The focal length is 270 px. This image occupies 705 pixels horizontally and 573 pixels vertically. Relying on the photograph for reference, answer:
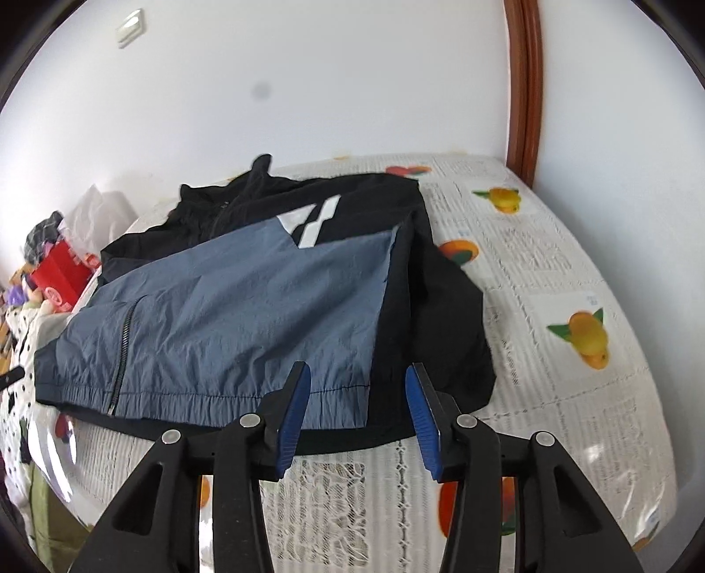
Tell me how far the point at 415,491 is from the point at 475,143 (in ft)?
1.985

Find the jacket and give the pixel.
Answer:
(228,309)

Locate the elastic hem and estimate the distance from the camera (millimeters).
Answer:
(176, 403), 155 millimeters

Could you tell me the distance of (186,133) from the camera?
0.432 m

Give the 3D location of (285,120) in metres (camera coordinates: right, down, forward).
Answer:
(-0.148, -0.362, 0.445)

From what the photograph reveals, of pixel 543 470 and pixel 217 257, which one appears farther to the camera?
pixel 217 257

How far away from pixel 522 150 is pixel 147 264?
28.41 inches

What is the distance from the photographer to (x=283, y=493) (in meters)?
0.141

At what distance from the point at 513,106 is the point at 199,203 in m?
0.656

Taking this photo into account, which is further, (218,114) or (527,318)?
(218,114)

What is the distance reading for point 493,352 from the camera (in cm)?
19.3

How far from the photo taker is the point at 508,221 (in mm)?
304

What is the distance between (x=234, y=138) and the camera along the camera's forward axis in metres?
0.461

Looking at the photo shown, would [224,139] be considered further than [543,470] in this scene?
Yes

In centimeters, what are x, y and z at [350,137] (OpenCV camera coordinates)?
(-1.8, -33.0, 47.8)

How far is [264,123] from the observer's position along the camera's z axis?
44.4 cm

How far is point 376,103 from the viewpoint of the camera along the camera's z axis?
42.4cm

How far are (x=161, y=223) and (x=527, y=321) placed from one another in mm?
650

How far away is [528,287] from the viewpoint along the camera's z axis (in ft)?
0.758
